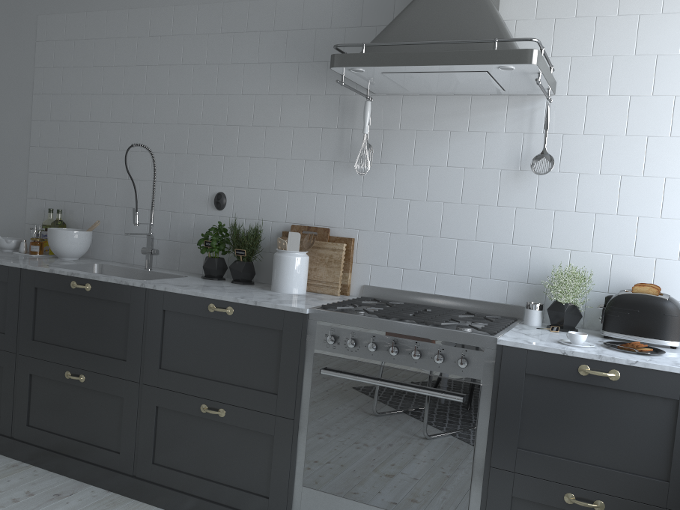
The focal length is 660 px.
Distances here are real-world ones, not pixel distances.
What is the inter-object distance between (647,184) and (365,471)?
1658mm

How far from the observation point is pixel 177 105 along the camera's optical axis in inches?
148

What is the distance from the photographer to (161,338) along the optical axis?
10.1ft

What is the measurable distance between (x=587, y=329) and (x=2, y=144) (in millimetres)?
3759

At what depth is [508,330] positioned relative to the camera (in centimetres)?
264

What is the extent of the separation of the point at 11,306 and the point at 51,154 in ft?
3.77

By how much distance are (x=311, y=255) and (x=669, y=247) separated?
63.3 inches

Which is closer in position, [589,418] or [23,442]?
[589,418]

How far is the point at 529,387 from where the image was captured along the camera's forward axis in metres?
2.41

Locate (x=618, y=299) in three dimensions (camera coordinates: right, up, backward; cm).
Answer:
(110, -17, -265)

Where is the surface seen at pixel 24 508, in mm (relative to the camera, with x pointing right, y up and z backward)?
(-1415, -1138, -2944)

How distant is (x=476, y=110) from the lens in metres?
3.07

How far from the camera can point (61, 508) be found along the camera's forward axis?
2.98 metres

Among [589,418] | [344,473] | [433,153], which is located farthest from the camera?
[433,153]

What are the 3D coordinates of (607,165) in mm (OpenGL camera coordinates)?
(1138, 382, -2852)

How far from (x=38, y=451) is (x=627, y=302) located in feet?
9.54

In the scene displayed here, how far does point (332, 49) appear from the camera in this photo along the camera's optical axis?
3359 mm

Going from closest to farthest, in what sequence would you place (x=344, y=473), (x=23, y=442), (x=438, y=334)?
1. (x=438, y=334)
2. (x=344, y=473)
3. (x=23, y=442)

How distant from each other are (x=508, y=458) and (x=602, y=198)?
118cm

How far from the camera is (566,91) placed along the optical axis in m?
2.91

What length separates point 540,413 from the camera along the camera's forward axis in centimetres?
240

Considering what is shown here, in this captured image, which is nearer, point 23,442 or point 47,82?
point 23,442

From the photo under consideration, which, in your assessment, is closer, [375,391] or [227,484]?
[375,391]
